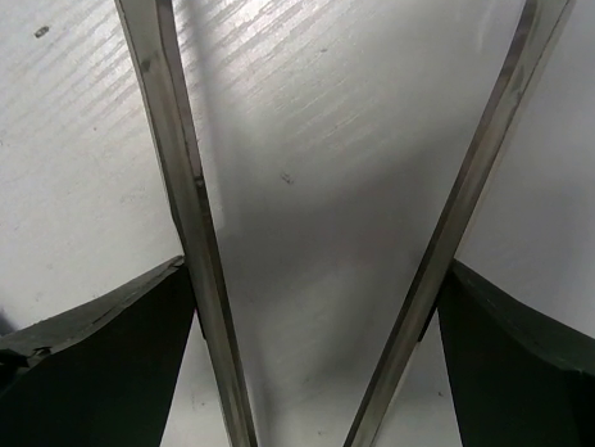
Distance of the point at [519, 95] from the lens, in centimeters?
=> 12.6 cm
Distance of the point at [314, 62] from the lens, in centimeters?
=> 12.8 cm
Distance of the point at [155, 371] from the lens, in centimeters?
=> 12.2 cm
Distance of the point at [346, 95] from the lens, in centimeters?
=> 13.1 cm
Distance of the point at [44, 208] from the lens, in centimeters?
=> 15.2 cm
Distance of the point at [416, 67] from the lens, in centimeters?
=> 12.6 cm
